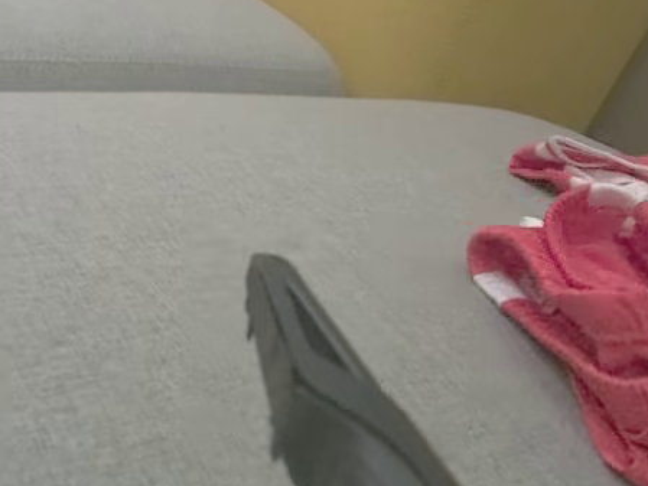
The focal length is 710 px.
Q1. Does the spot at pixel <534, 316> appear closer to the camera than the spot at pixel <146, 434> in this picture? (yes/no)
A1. no

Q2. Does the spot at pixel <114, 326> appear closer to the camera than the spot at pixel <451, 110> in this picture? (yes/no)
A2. yes

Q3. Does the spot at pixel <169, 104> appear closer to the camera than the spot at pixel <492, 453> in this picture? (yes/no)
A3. no

